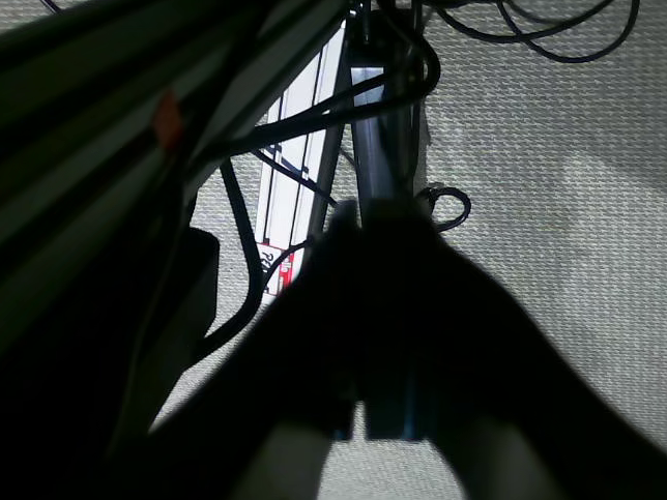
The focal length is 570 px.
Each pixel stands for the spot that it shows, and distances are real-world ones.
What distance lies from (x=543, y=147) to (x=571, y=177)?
4.9 centimetres

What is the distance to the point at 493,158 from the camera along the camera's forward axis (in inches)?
23.72

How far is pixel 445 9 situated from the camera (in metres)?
0.530

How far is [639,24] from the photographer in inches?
19.84

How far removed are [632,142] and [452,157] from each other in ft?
0.614

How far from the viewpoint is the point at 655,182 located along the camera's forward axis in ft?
1.912

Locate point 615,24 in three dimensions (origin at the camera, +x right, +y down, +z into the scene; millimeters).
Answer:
(265, -211, 509)

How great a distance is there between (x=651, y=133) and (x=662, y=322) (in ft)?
0.861

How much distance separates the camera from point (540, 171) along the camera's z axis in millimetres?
600

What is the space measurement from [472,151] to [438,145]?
0.123 feet

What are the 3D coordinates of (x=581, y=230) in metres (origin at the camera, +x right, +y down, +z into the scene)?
(0.287, -0.023, 0.631)

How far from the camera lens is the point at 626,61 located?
0.524m

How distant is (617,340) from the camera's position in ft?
2.320

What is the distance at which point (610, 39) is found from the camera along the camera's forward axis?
51.7cm

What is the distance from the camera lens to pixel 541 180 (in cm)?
60.6

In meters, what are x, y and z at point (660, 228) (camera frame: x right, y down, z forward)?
(0.371, -0.025, 0.611)

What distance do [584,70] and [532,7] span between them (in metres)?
0.081
